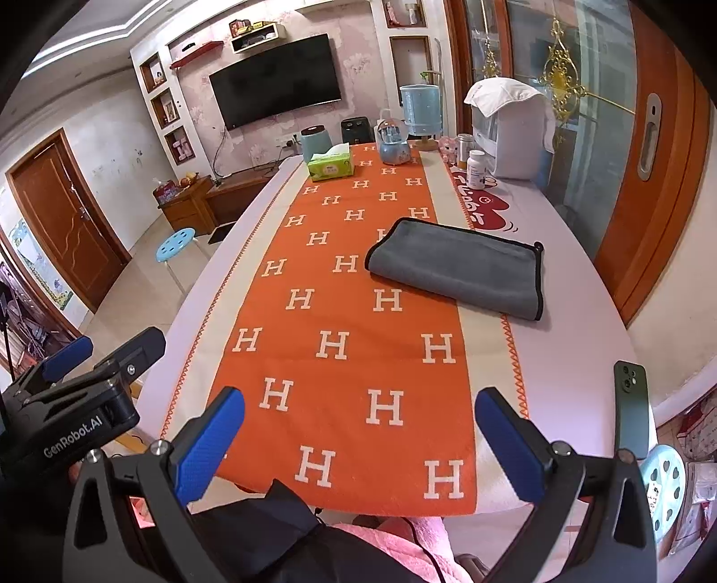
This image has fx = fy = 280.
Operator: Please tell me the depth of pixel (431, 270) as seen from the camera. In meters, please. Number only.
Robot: 0.44
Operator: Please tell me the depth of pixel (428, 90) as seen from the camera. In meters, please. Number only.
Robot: 0.68
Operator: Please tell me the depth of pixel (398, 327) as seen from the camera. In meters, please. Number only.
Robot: 0.40
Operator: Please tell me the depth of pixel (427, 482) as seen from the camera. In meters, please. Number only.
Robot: 0.25
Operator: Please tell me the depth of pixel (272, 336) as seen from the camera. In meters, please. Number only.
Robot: 0.42
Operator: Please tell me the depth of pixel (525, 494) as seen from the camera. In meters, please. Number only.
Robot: 0.06
